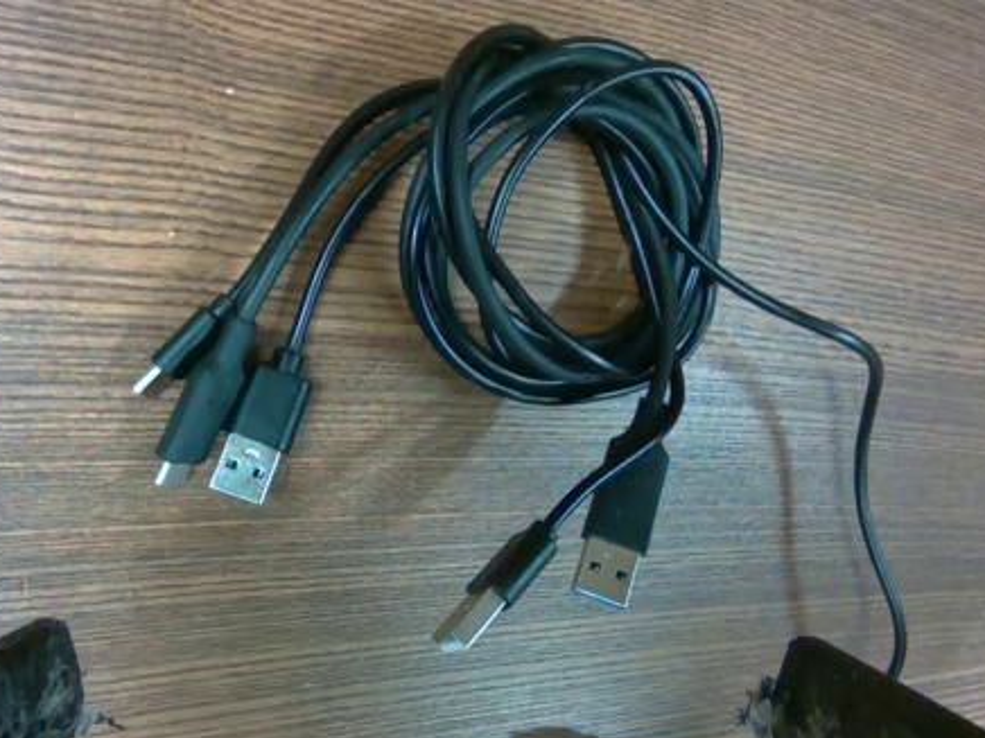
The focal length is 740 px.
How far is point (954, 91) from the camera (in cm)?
23.5
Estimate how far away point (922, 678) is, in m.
0.281
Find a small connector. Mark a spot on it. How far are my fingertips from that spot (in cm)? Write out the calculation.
Where the fingertips would meet: at (430, 667), depth ≈ 9.5 cm
Small connector: at (263, 427), depth ≈ 15.9 cm
Ahead = object depth − fingertip depth = 15.9 − 9.5 = 6.4 cm
Right of the fingertips ≈ -3.7 cm
Down from the fingertips ≈ -3.0 cm
Distance = √(ahead² + right² + down²) = √(6.4² + (-3.7)² + (-3.0)²) = 8.0 cm
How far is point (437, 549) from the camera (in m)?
0.192
